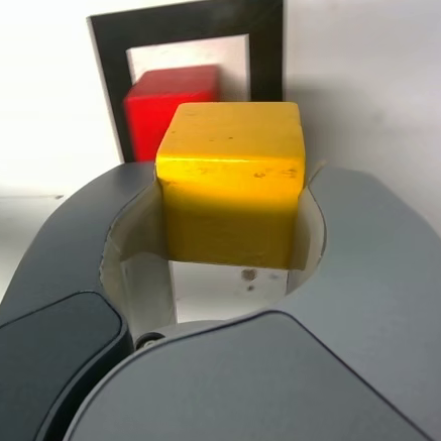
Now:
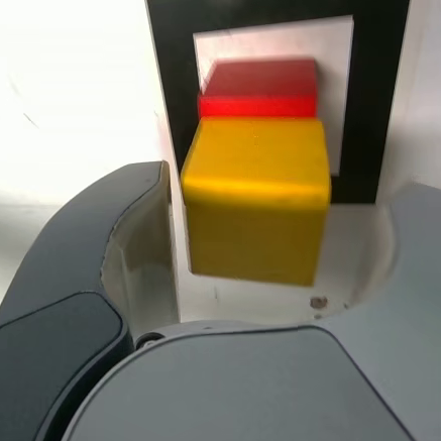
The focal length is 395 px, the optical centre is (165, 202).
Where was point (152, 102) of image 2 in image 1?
[99, 102]
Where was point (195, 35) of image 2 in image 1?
[128, 50]
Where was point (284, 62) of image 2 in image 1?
[198, 68]
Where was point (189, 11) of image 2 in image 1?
[123, 29]
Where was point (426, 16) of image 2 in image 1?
[298, 34]
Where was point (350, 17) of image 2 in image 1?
[246, 34]
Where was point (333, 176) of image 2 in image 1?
hidden
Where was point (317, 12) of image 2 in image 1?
[220, 30]
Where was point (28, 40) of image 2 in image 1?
out of view
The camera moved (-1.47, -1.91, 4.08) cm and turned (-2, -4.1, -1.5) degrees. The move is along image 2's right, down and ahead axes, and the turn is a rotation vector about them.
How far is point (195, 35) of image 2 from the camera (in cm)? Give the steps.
Same point in image 1: (128, 50)
Lens distortion: small
Without the rotation = (128, 50) rotated by (2, 4.1, 1.5) degrees = (160, 34)
Shift in x = 160 - 195 = -35 px
Pixels from centre = 160 - 165 = -5 px
Depth = (focal length * move right - pixels from centre * move ahead) / shift = (395 * (-1.47) - (-5) * 4.08) / (-35) = (-580.65 - (-20.4)) / (-35) = -560.25 / (-35) = 16.0 cm
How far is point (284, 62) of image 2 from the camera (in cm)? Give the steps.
Same point in image 1: (198, 68)
Lens distortion: small
Without the rotation = (198, 68) rotated by (2, 4.1, 1.5) degrees = (231, 52)
Shift in x = 231 - 284 = -53 px
Pixels from centre = 231 - 165 = 66 px
Depth = (focal length * move right - pixels from centre * move ahead) / shift = (395 * (-1.47) - 66 * 4.08) / (-53) = (-580.65 - 269.28) / (-53) = -849.93 / (-53) = 16.0 cm
